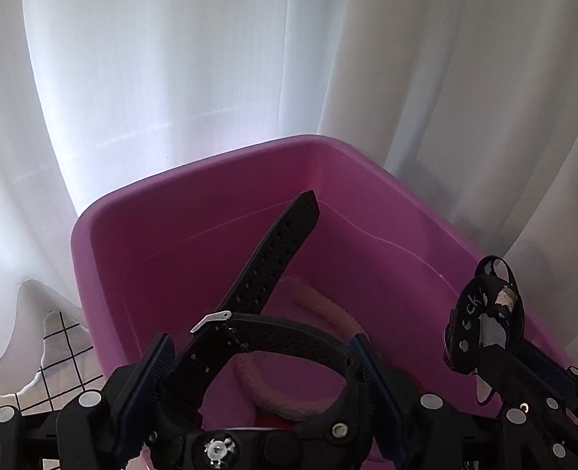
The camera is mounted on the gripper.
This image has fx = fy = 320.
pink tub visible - Yes
